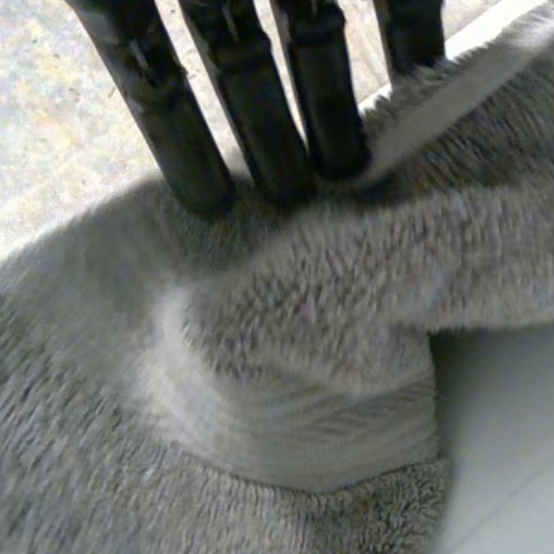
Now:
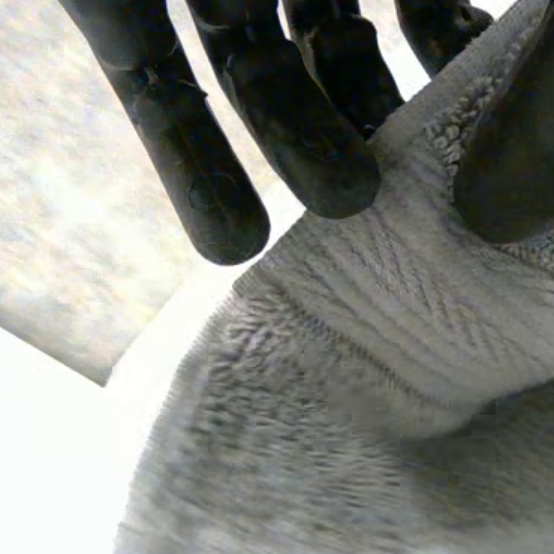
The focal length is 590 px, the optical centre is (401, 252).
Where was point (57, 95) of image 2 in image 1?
out of view
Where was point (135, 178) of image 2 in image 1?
[33, 199]
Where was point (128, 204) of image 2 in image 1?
[19, 224]
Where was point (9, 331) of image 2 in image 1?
out of view
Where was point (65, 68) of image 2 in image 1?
out of view
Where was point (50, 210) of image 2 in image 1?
out of view
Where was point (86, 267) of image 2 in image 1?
out of view
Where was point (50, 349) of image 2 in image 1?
out of view
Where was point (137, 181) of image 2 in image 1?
[34, 203]
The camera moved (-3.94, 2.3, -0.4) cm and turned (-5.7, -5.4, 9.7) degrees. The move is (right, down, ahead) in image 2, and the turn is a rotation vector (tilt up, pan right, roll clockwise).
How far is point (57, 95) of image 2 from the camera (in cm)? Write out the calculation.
In image 1: out of view, so can't triangulate
Estimated depth ~ 55.0 cm
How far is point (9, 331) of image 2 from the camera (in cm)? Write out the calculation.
In image 1: out of view, so can't triangulate
Estimated depth ~ 58.5 cm
